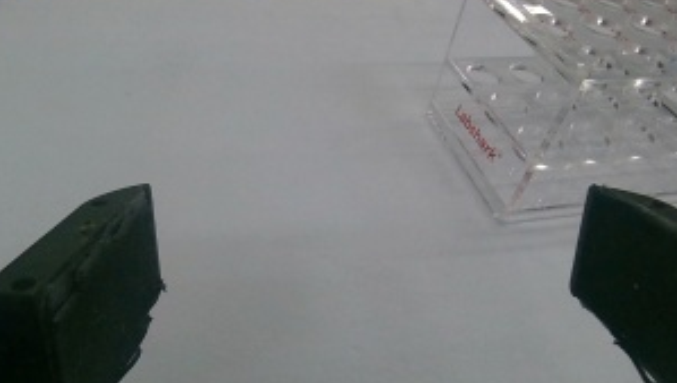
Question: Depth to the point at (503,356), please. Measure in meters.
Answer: 0.169 m.

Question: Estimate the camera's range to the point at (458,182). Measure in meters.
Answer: 0.231 m.

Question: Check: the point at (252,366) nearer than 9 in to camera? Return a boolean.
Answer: True

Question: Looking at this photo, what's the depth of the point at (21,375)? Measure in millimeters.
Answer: 61 mm.

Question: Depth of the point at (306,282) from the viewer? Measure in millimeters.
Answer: 178 mm.

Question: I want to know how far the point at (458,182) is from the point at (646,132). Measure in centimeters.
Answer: 7.7 cm.

